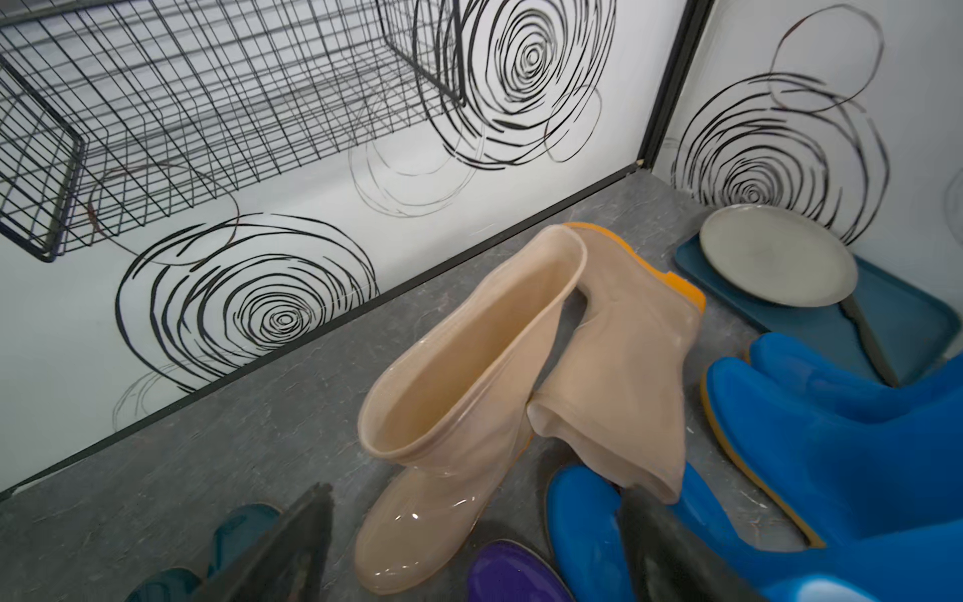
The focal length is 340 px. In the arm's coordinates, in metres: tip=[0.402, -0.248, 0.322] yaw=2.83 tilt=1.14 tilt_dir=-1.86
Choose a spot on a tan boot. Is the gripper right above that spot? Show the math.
Tan boot: pixel (443, 421)
Going straight down, the gripper lands at: (496, 559)
Gap right in the picture ≈ -0.020 m
Gap up in the picture ≈ 0.039 m
Picture right, in the arm's axes = (cos(yaw), sin(yaw)) = (cos(2.83), sin(2.83)) = (-0.952, 0.307)
Picture up, in the arm's axes = (-sin(yaw), cos(yaw)) = (-0.307, -0.952)
Move = gap right × picture right + gap up × picture up = -0.020 × (-0.952, 0.307) + 0.039 × (-0.307, -0.952) = (0.007, -0.043) m
New position = tip + move = (0.402, -0.248) + (0.007, -0.043) = (0.409, -0.291) m
Length of the move = √(0.007² + (-0.043)²) = 0.044 m
Lined up (within 0.02 m)? 0.044 ≥ 0.02, so no
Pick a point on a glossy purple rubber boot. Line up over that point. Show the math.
Glossy purple rubber boot: pixel (509, 575)
Going straight down, the gripper lands at: (496, 559)
Gap right in the picture ≈ 0.012 m
Gap up in the picture ≈ -0.012 m
Picture right, in the arm's axes = (cos(yaw), sin(yaw)) = (cos(2.83), sin(2.83)) = (-0.952, 0.307)
Picture up, in the arm's axes = (-sin(yaw), cos(yaw)) = (-0.307, -0.952)
Move = gap right × picture right + gap up × picture up = 0.012 × (-0.952, 0.307) + (-0.012) × (-0.307, -0.952) = (-0.008, 0.015) m
New position = tip + move = (0.402, -0.248) + (-0.008, 0.015) = (0.394, -0.233) m
Length of the move = √((-0.008)² + 0.015²) = 0.017 m
Lined up already (within 0.02 m)? 0.017 < 0.02, so yes
